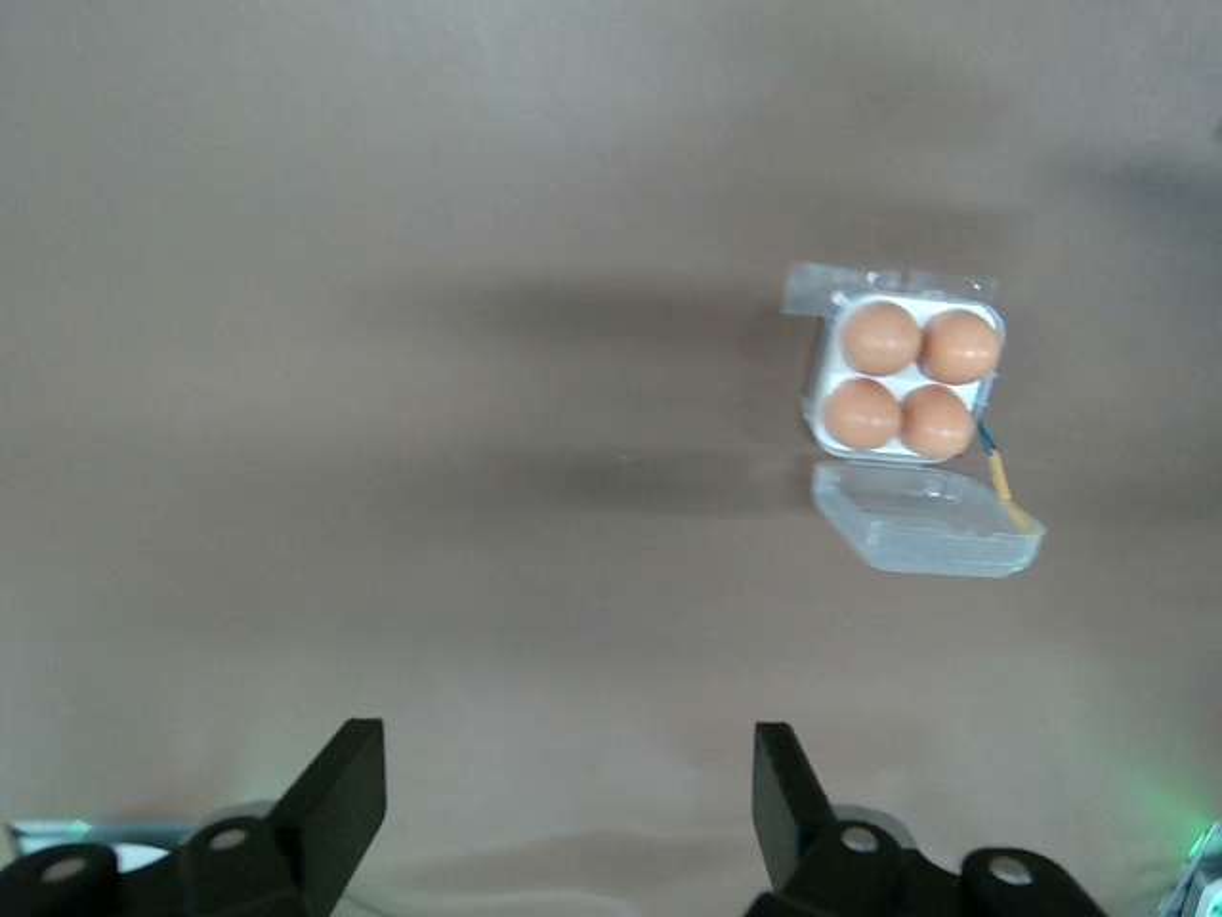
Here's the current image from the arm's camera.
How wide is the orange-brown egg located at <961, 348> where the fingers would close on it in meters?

0.040

